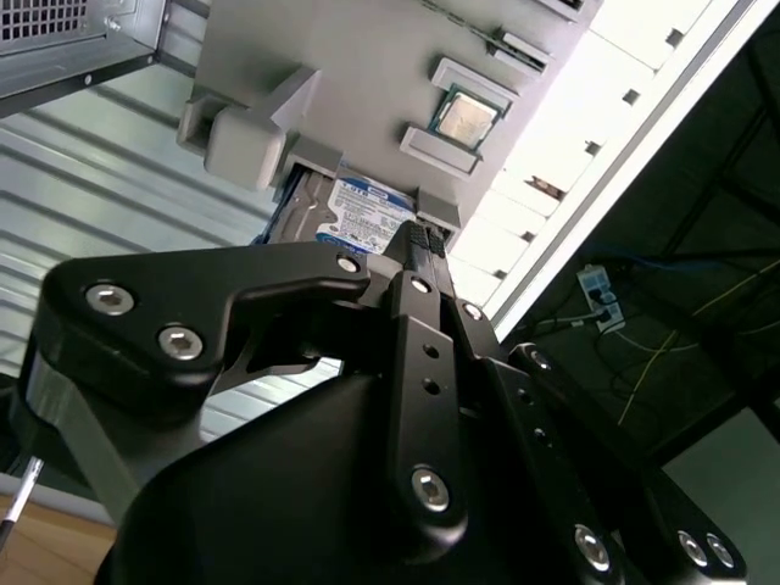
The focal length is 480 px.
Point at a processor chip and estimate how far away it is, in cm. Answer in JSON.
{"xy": [467, 118], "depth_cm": 32.1}
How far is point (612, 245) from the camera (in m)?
1.261
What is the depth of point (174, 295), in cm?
7.9
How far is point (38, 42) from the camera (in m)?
0.225
